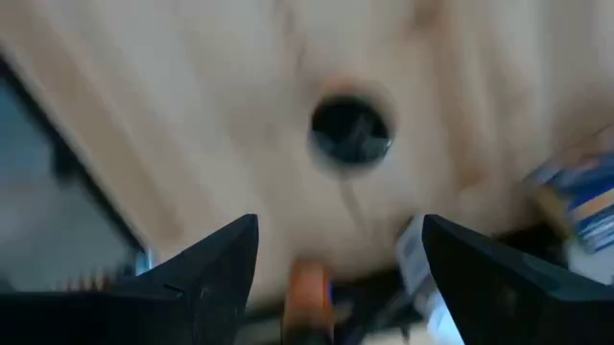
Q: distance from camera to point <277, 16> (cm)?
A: roughly 23.8 cm
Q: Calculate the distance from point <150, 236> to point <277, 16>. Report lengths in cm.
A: roughly 25.0 cm
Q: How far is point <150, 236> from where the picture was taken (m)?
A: roughly 0.322 m
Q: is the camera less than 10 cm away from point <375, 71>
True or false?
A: false
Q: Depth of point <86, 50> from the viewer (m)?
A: roughly 0.251 m
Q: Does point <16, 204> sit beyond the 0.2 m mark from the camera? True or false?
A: true
